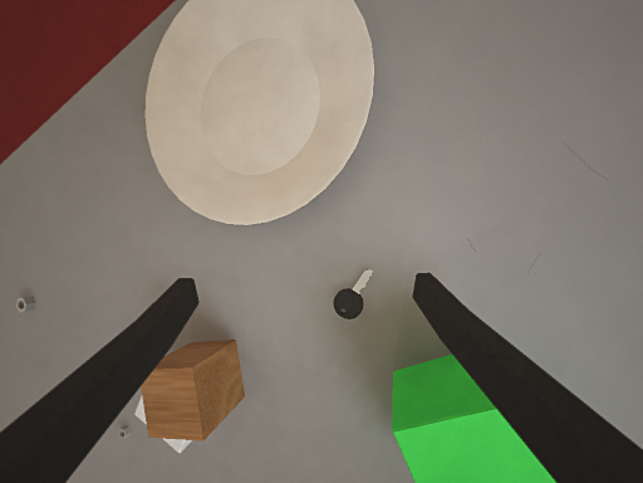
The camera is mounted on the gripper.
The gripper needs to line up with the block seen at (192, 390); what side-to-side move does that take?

Left: 0.080 m

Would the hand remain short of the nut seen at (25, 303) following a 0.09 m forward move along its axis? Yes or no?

Yes

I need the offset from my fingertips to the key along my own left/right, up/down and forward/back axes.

Right: 0.032 m; down: 0.054 m; forward: 0.067 m

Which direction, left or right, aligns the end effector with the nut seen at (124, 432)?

Left

